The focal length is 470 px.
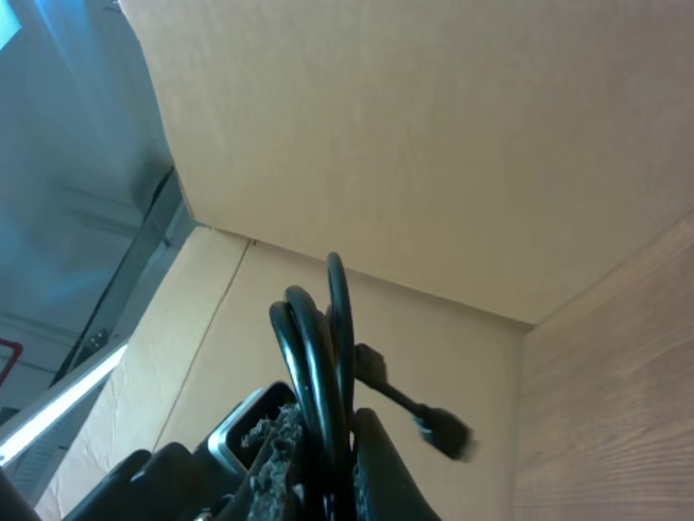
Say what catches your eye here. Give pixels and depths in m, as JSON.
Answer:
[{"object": "cardboard wall", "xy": [435, 132], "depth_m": 0.623}]

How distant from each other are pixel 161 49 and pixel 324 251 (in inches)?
19.78

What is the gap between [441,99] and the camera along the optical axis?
0.573 metres

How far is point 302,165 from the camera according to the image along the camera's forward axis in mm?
786

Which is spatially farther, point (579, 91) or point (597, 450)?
point (597, 450)

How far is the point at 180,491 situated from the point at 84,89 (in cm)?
395.0

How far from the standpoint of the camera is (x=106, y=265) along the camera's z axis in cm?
406.5

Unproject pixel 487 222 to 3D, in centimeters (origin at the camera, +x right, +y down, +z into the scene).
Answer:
(22.4, -6.1, 74.7)

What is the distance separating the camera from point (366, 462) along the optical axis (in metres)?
0.070

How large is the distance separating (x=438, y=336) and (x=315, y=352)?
0.984 meters

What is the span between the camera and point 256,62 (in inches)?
24.50

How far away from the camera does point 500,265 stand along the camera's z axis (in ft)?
2.762

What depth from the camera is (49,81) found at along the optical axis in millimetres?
3158

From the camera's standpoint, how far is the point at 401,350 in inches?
40.22

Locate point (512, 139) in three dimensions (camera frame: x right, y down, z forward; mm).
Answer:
(209, -152, 591)

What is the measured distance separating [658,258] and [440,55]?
1.337 feet

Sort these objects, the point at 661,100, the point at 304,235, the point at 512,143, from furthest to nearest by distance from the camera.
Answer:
1. the point at 304,235
2. the point at 512,143
3. the point at 661,100

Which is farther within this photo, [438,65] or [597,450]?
[597,450]
